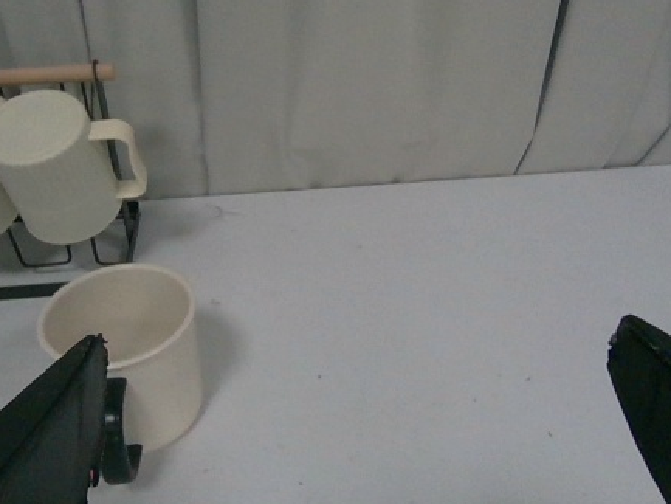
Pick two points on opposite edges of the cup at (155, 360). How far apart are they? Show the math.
Actual span: about 11.5 cm
Endpoints: (81, 276), (199, 410)
Span in the image = sqrt((199 - 81)^2 + (410 - 276)^2) = 179 px
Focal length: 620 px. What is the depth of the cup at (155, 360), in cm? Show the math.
Distance from the camera = focal length * actual span / span in the image = 620 * 11.5 / 179 = 39.8 cm
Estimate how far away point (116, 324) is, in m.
0.435
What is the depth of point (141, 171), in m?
0.486
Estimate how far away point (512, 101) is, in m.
0.601
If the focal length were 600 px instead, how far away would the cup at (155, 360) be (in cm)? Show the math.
Distance from the camera = focal length * actual span / span in the image = 600 * 11.5 / 179 = 38.5 cm
